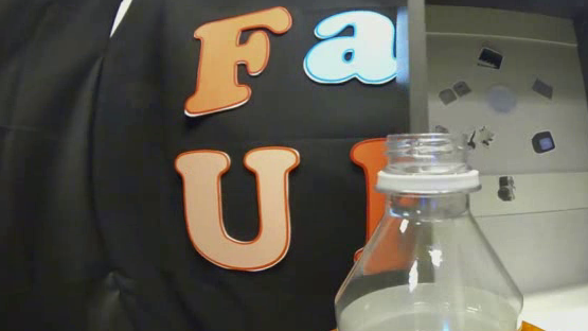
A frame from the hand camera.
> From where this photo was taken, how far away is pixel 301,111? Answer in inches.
approximately 28.6 inches
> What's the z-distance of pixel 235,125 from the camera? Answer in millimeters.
approximately 771 millimeters
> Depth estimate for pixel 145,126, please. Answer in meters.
approximately 0.839 meters
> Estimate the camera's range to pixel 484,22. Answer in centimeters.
approximately 51.0 centimeters
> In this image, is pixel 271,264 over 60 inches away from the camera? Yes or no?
no
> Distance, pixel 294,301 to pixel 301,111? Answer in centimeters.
approximately 46.8 centimeters
